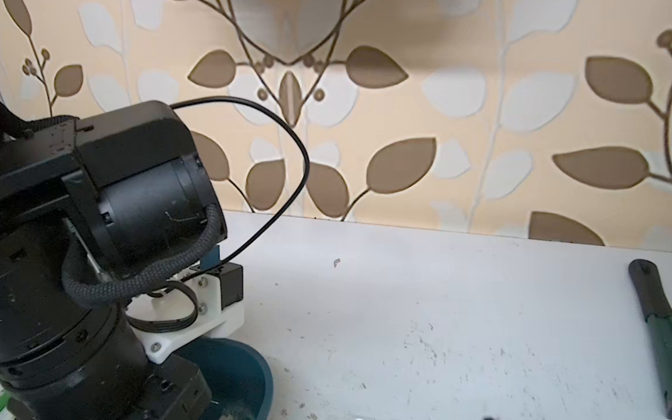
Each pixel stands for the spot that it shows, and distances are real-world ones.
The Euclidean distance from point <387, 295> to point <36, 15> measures 27.4 inches.
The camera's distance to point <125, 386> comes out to 7.4 inches.
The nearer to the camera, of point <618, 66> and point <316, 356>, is point <316, 356>.
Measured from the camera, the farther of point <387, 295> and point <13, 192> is point <387, 295>.
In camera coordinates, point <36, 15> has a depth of 24.0 inches.
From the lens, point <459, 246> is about 22.4 inches away.
